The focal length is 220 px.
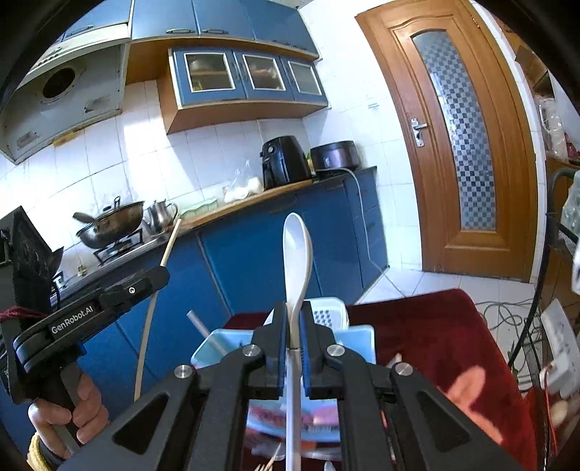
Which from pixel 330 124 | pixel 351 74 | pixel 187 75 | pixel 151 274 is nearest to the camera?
pixel 151 274

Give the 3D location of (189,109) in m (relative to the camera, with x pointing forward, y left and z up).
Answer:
(0.799, 0.468, 0.659)

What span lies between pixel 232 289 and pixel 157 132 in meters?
0.967

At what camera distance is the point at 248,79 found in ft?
3.059

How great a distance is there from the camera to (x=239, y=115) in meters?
1.133

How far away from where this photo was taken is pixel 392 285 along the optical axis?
55.38 inches

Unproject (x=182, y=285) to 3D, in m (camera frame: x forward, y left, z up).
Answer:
(0.660, 0.353, -0.111)

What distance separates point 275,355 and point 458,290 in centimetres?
46.2

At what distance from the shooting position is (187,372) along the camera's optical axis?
63 millimetres

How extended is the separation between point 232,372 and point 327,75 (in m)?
1.818

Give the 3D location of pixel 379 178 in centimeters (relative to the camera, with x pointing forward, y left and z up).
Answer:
(140.0, -61.6, 51.2)

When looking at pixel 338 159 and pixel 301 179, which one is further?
pixel 338 159

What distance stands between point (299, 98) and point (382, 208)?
37.49 inches

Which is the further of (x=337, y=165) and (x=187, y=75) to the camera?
(x=337, y=165)

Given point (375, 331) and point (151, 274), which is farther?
point (375, 331)

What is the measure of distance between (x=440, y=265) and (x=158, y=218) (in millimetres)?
1718

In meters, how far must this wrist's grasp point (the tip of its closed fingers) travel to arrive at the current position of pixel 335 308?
0.235

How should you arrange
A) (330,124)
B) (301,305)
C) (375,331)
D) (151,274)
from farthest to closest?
1. (330,124)
2. (375,331)
3. (151,274)
4. (301,305)

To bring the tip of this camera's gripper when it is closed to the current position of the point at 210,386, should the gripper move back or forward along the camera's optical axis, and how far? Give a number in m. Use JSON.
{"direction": "back", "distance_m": 0.066}

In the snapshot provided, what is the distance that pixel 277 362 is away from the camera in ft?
0.243

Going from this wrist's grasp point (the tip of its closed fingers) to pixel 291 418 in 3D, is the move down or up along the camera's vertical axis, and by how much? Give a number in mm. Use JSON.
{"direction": "down", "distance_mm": 47}

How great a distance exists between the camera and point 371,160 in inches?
54.41

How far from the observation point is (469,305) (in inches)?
12.34

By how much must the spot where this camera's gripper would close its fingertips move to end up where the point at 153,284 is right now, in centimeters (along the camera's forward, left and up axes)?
(2.7, 11.3, 0.9)

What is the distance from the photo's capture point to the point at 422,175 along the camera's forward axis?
1148 mm

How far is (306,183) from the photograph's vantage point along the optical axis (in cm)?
97.6

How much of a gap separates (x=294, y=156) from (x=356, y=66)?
855mm
